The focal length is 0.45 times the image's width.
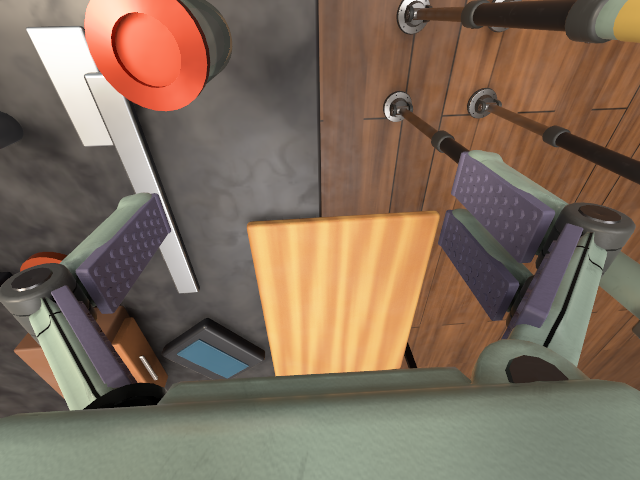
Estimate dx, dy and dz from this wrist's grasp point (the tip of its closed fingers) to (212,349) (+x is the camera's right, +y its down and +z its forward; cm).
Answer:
(-15.1, 17.3, 30.8)

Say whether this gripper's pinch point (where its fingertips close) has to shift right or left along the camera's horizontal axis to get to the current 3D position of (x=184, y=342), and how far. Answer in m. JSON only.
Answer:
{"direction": "left", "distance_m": 0.187}

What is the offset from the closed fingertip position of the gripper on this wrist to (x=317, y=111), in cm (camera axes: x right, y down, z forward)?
(0.2, -10.4, 14.8)

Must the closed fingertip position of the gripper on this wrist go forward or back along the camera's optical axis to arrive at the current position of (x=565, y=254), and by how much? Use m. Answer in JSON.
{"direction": "back", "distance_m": 0.064}

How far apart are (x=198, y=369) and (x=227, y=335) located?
0.298ft

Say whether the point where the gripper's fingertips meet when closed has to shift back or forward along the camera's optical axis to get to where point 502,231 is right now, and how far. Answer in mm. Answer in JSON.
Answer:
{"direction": "back", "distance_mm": 33}

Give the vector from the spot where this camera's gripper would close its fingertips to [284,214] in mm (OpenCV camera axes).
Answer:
(-35, -14, 210)

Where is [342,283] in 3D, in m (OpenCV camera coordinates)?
(0.029, 0.057, 0.393)

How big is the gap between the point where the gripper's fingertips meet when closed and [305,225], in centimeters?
20.6

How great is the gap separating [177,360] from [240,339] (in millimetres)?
99

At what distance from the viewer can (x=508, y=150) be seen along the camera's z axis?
1.169 metres

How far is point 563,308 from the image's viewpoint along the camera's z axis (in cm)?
5.3

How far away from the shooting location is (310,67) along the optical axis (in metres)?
0.256

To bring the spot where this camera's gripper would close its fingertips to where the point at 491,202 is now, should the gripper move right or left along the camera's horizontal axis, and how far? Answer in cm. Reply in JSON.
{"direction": "right", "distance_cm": 6.2}

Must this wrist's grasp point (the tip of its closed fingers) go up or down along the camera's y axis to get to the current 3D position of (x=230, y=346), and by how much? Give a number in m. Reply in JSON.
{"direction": "down", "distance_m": 0.170}

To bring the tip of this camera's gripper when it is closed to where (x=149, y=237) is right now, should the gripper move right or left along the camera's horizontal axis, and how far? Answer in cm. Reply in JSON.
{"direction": "left", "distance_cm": 6.0}

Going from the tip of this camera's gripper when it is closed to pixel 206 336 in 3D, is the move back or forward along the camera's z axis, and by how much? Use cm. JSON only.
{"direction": "forward", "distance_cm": 29.4}

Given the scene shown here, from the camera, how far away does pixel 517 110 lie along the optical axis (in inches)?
42.51

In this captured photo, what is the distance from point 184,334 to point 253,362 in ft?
0.369

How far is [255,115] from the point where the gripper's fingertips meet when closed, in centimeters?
18.4
